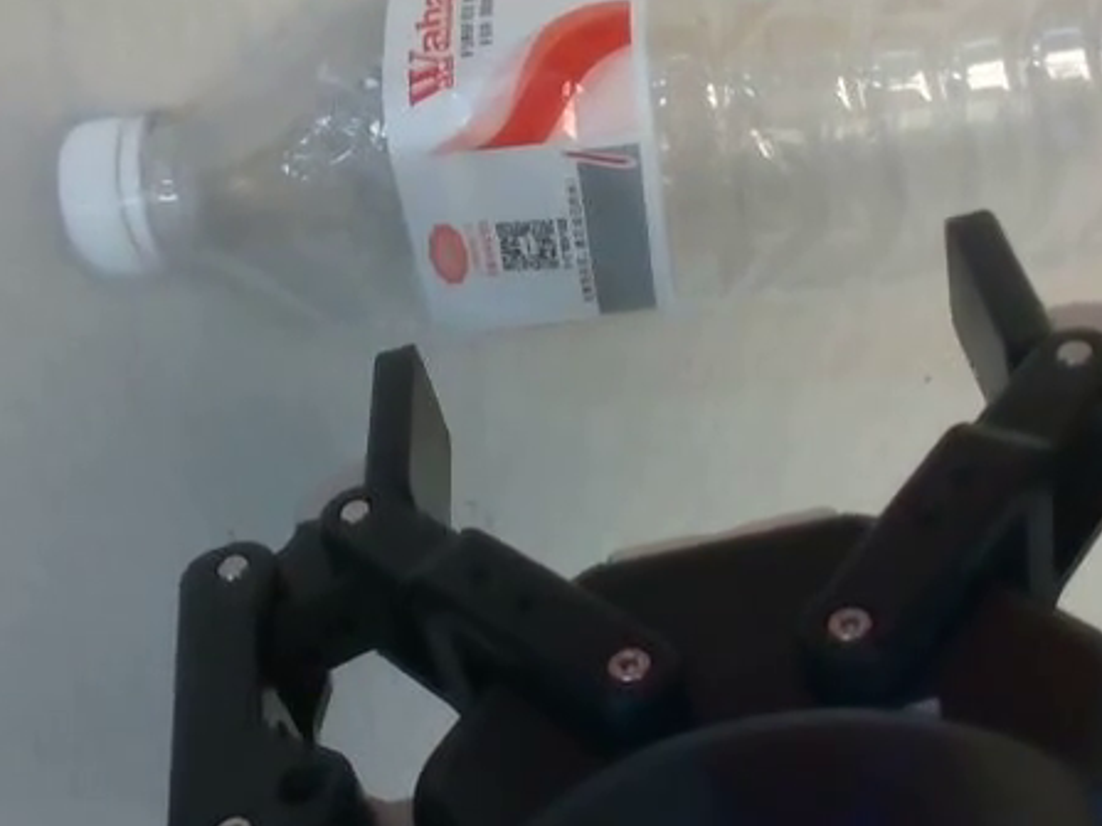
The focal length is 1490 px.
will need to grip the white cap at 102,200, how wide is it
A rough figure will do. 0.02 m
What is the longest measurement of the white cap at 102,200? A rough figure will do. 0.03 m
